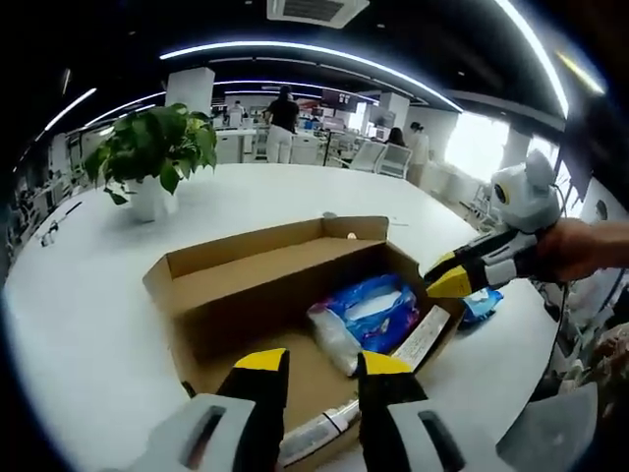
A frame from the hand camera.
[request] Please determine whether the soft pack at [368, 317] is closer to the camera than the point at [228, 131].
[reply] yes
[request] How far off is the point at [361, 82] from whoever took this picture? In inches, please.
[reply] 155.7 in
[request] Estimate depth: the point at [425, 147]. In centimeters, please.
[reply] 268.6 cm
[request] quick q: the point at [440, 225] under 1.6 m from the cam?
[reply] yes
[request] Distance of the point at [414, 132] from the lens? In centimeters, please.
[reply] 265.1 cm
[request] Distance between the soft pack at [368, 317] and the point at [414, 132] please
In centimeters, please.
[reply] 345.8 cm
